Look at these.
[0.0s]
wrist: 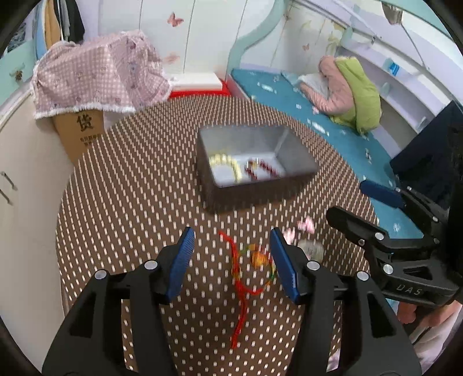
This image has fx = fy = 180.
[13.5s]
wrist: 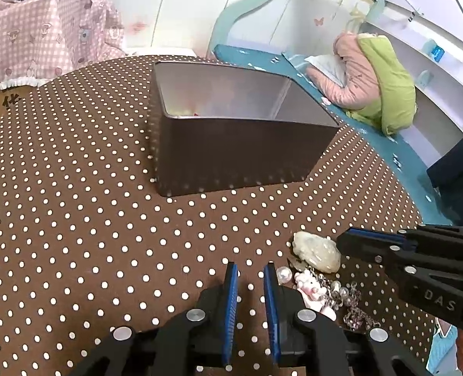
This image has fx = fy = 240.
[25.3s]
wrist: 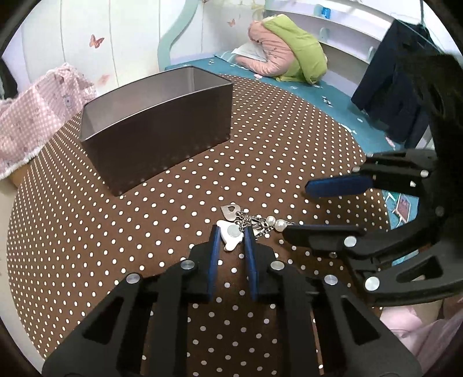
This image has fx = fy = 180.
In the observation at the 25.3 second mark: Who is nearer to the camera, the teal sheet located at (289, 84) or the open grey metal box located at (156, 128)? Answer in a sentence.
Of the teal sheet located at (289, 84) and the open grey metal box located at (156, 128), the lower depth value goes to the open grey metal box.
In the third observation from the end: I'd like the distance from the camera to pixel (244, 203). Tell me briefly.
Pixel (244, 203) is at a depth of 8.7 in.
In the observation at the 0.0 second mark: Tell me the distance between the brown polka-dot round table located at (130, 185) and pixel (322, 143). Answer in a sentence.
Pixel (322, 143) lies at a distance from the brown polka-dot round table located at (130, 185) of about 16.0 in.
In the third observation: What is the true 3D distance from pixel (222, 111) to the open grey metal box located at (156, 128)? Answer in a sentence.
Between pixel (222, 111) and the open grey metal box located at (156, 128), the distance is 2.6 in.
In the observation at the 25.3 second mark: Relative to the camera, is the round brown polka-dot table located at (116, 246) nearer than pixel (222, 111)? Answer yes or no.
Yes.
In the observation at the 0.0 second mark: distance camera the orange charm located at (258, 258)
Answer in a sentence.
The distance between the lens and the orange charm located at (258, 258) is 7.6 in.
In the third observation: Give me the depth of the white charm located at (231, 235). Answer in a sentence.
From the lens, the white charm located at (231, 235) is about 4.9 in away.
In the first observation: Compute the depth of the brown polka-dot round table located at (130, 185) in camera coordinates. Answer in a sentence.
Measured from the camera, the brown polka-dot round table located at (130, 185) is 8.8 in away.
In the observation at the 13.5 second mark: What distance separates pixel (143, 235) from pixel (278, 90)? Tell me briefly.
The Euclidean distance from pixel (143, 235) to pixel (278, 90) measures 7.8 in.
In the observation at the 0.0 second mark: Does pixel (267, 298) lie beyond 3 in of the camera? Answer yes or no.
Yes.
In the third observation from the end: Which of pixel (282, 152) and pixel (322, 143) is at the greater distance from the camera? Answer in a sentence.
Of pixel (282, 152) and pixel (322, 143), the one with the larger depth is pixel (322, 143).
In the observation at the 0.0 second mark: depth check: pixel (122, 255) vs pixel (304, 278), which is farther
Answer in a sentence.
In terms of distance to the camera, between pixel (122, 255) and pixel (304, 278) the larger belongs to pixel (122, 255).
